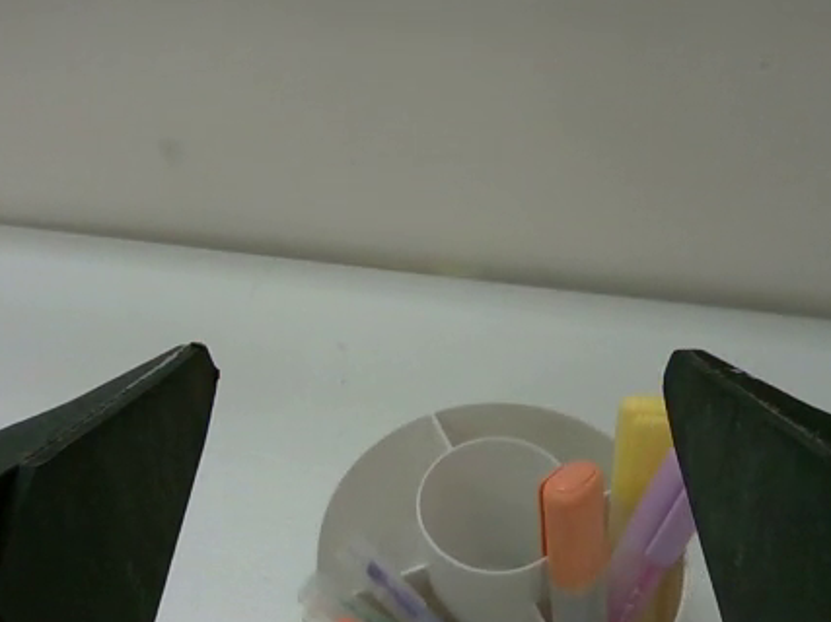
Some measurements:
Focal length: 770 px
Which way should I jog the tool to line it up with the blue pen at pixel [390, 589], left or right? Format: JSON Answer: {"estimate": "left"}
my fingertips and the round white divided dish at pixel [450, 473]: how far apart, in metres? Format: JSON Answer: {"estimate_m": 0.174}
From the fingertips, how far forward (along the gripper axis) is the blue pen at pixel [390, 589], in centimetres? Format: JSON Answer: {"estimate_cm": 1.4}
